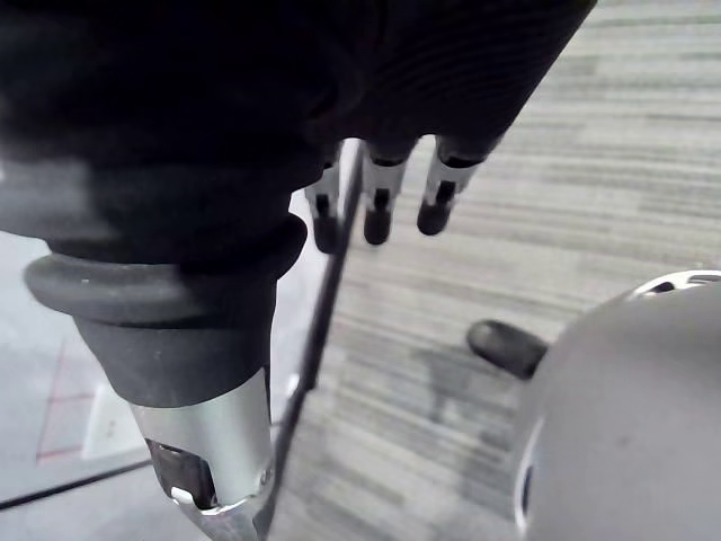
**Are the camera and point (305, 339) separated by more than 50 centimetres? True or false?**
True.

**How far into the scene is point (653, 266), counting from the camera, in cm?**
It's roughly 48.9 centimetres from the lens.

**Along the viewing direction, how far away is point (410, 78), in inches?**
The camera is 2.6 inches from point (410, 78).

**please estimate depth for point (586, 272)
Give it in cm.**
Maybe 52.4 centimetres.

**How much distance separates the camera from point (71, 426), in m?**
0.346 metres.

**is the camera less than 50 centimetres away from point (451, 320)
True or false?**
False.

